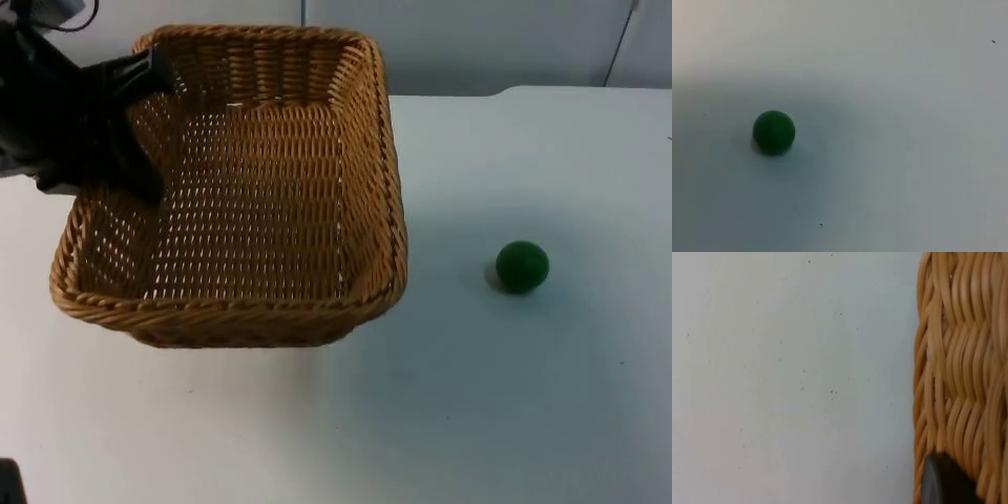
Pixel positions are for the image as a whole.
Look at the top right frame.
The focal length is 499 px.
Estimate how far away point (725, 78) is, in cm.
59.7
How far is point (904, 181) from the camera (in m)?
0.489
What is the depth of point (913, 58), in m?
0.618
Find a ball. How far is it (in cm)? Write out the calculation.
Location: (773, 131)
Opposite edges: (774, 110), (774, 156)
Apparent size = 156 − 110 = 46 px
Physical size ≈ 4.6 cm
Depth = focal length × physical size ÷ apparent size = 499 × 4.6 ÷ 46 = 49.9 cm
